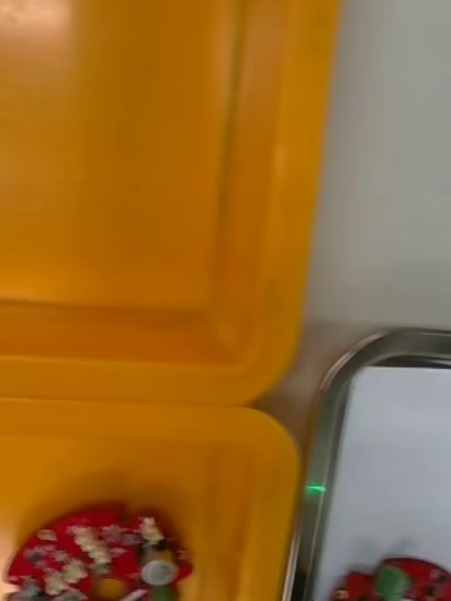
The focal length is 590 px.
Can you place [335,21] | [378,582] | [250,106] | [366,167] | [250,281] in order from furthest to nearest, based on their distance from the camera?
[378,582]
[366,167]
[250,106]
[250,281]
[335,21]

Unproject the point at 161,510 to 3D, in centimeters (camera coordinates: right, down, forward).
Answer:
(-3.2, 10.7, 28.8)

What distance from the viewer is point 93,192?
0.252 m

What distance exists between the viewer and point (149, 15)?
242mm

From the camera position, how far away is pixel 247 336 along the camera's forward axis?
0.210 m

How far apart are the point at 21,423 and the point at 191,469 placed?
0.357 feet

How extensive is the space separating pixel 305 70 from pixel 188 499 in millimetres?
203

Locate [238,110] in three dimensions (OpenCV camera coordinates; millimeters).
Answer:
(5, -79, 253)

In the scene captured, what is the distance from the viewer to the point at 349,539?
0.307 metres

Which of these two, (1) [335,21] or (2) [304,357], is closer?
(1) [335,21]

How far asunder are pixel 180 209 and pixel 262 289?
2.90 inches

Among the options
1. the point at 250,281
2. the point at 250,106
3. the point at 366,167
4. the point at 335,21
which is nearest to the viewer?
the point at 335,21

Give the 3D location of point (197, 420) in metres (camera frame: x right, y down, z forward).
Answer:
(-0.010, 0.044, 0.211)

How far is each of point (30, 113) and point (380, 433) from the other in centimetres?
22.2

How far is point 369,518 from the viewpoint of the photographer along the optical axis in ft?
1.007

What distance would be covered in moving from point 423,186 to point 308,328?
82 millimetres

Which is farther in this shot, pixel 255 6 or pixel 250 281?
pixel 255 6

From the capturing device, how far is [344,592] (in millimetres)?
308

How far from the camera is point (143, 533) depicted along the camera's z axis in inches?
10.72

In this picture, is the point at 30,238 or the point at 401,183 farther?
the point at 401,183

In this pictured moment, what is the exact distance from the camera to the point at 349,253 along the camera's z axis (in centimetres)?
27.8

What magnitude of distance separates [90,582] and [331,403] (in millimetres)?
151

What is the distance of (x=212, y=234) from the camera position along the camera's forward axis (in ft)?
0.867
